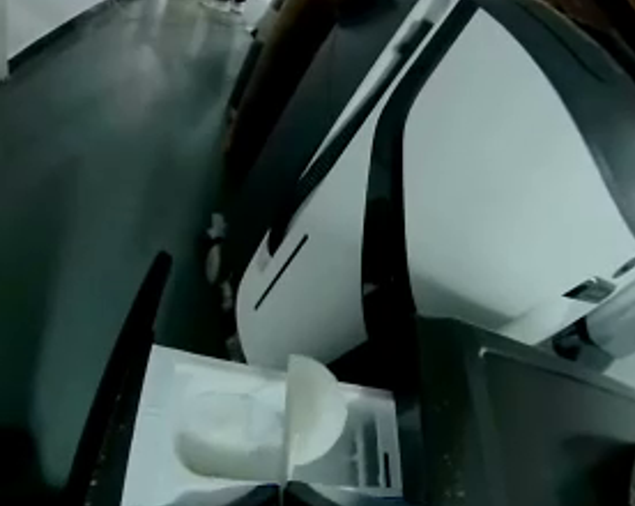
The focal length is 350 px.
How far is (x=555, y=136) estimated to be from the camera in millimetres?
329

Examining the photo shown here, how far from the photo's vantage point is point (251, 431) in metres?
0.175

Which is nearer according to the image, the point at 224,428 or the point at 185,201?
the point at 224,428

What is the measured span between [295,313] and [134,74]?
198.0 centimetres

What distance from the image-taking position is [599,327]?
0.836 meters

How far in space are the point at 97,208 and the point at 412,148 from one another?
116.1 cm

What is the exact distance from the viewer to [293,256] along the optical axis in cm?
65.5

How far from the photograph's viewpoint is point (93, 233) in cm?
107.6

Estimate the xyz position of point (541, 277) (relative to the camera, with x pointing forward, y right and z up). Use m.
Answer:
(0.408, 0.285, -0.022)

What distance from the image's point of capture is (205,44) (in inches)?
98.40

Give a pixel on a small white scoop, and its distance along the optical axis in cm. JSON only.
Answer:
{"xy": [316, 403], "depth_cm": 12.4}

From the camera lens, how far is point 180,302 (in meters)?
1.051

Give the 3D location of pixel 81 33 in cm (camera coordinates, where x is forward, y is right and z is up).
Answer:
(192.0, -154.0, 158.0)

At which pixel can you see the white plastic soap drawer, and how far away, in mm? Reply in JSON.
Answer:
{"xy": [152, 419], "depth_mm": 145}

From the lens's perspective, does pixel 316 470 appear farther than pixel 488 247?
No

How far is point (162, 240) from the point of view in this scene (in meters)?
1.183

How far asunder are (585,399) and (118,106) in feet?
6.666

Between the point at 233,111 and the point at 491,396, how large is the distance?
1.963m

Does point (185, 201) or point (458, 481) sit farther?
point (185, 201)
